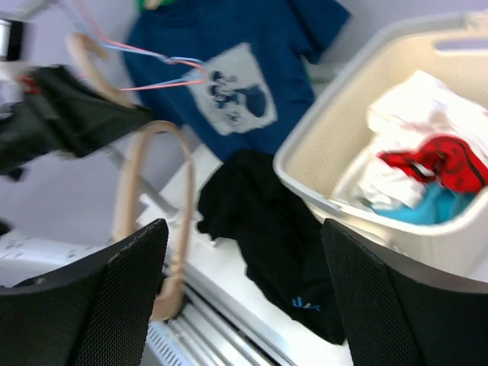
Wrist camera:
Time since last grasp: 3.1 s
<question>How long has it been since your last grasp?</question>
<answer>It has been 3.1 seconds since my last grasp.</answer>
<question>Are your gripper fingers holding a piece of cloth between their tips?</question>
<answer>No, nothing is between them.</answer>
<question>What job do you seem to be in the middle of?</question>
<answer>It looks like a clothes-handling task, perhaps sorting or hanging garments.</answer>
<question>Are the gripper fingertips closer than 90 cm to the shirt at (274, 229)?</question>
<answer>Yes.</answer>
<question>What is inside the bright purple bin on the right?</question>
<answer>The bin on the right is off-white, not purple, and it holds some crumpled fabric items.</answer>
